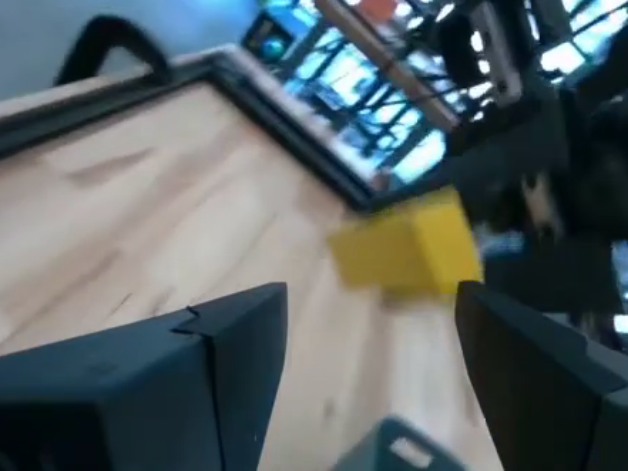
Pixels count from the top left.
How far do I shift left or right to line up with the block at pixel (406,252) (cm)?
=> right 1.4 centimeters
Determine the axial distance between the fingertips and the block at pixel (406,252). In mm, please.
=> 37 millimeters
